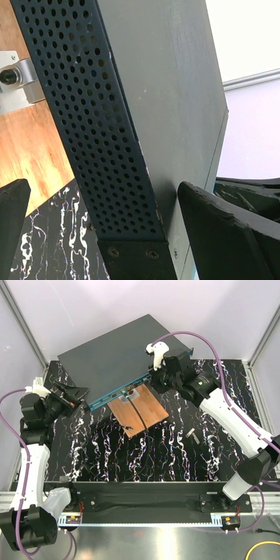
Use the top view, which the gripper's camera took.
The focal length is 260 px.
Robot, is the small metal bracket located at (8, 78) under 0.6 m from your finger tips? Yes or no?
yes
